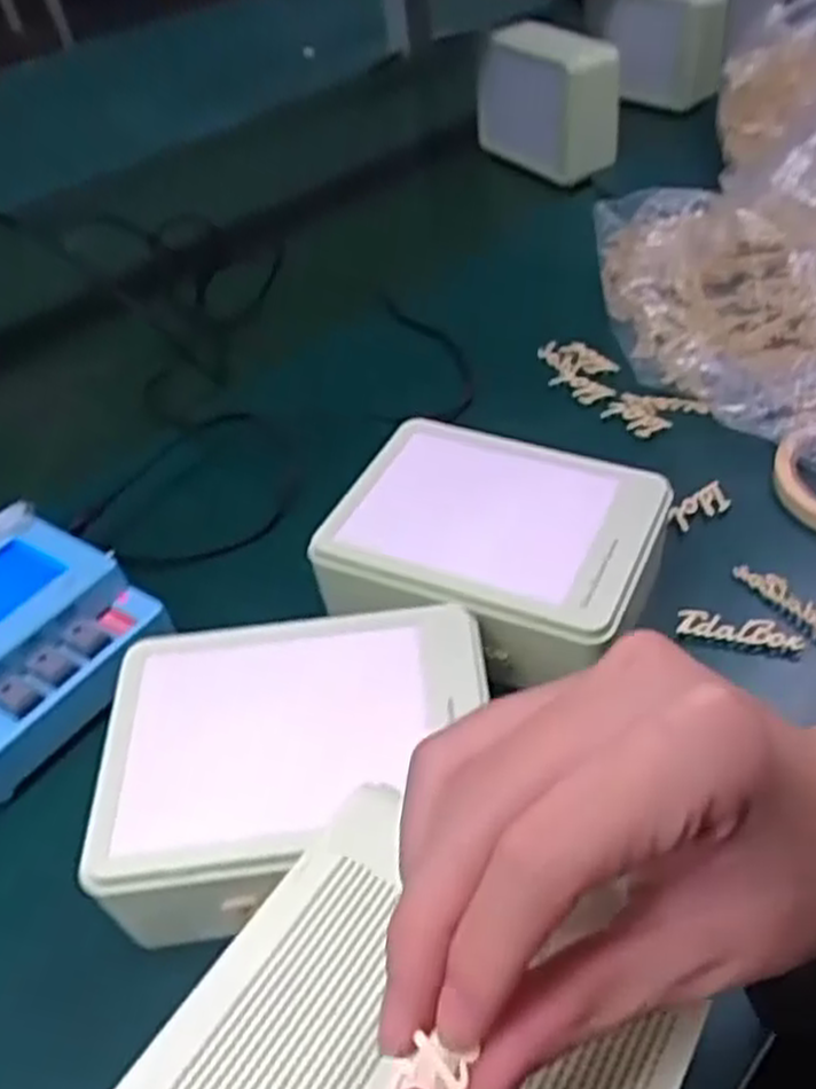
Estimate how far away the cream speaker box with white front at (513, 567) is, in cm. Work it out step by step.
Endpoints: (325, 519), (649, 595)
Real size ≈ 15.3 cm
Apparent size = √((649 - 325)² + (595 - 519)²) = 333 px
Focal length ≈ 910 px
Distance = focal length × real size / apparent size = 910 × 15.3 / 333 = 41.8 cm
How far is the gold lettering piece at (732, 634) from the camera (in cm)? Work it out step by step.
Endpoints: (675, 625), (806, 645)
Real size ≈ 6.0 cm
Apparent size = √((806 - 675)² + (645 - 625)²) = 133 px
Distance = focal length × real size / apparent size = 910 × 6.0 / 133 = 41.1 cm
